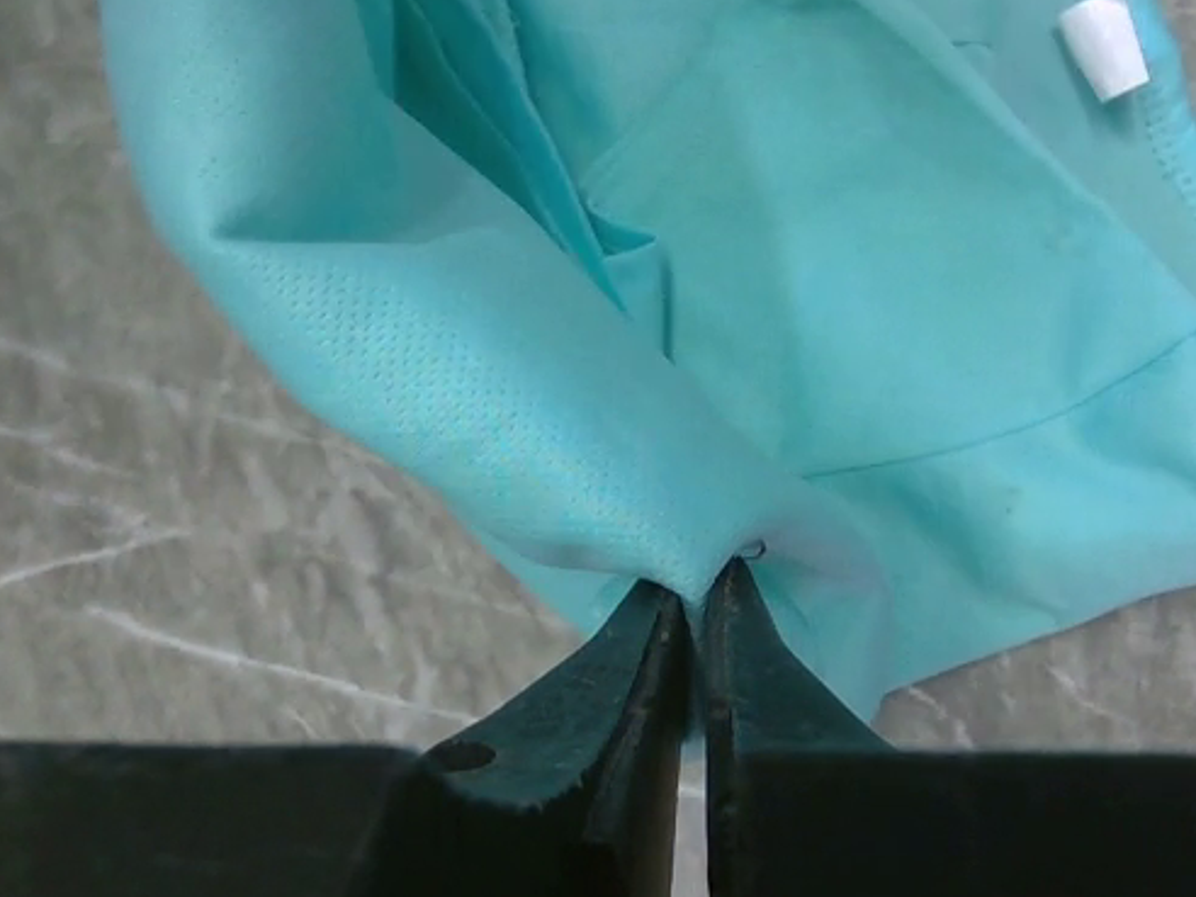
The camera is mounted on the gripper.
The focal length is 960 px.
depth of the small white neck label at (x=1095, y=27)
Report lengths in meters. approx. 0.235 meters
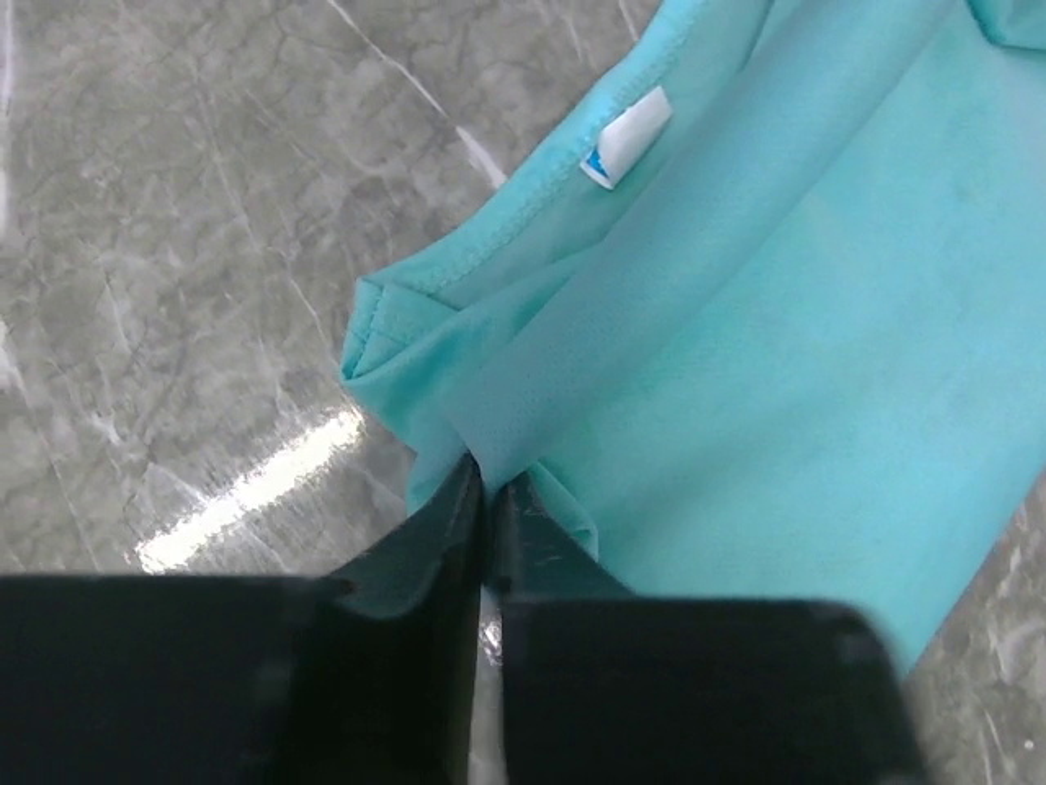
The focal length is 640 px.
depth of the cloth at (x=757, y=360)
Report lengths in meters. approx. 0.186 meters
